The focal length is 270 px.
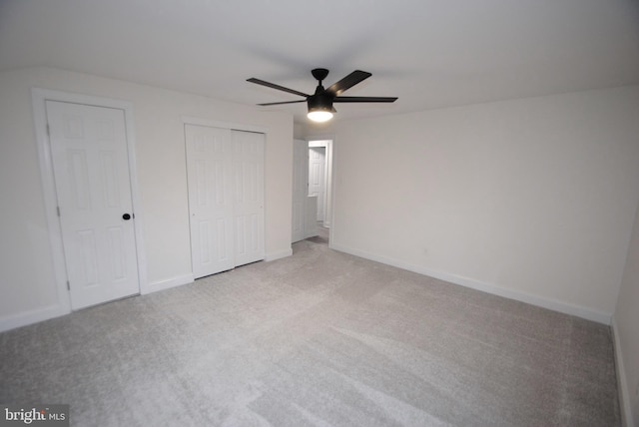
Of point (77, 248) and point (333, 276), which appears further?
point (333, 276)

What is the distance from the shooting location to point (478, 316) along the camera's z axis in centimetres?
302

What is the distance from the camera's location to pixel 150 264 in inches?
132

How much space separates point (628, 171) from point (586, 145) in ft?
1.40

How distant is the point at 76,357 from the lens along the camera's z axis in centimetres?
223

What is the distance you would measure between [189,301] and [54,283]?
1.27 m

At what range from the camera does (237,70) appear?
2.47m

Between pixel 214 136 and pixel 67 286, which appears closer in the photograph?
pixel 67 286

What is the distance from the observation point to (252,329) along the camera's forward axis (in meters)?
2.66

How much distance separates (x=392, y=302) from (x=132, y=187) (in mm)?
3314

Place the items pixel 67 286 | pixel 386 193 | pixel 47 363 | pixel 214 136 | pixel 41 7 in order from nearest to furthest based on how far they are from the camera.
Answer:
pixel 41 7 < pixel 47 363 < pixel 67 286 < pixel 214 136 < pixel 386 193

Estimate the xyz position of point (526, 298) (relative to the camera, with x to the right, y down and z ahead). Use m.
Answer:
(2.55, 1.05, 3.35)

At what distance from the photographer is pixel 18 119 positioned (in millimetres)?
2436

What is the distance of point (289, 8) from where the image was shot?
1481 mm

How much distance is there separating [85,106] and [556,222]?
521 centimetres

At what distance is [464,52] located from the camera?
1.97 m

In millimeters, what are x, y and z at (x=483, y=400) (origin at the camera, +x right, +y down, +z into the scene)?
(1151, 1312, 1912)

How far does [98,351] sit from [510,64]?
13.5 feet

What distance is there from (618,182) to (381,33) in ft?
9.70

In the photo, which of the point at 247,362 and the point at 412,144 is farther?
the point at 412,144

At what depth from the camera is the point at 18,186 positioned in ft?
8.17

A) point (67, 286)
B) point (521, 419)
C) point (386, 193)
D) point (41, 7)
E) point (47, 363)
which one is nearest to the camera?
point (41, 7)

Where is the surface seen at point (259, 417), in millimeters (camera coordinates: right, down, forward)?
(-387, 1307, 1746)
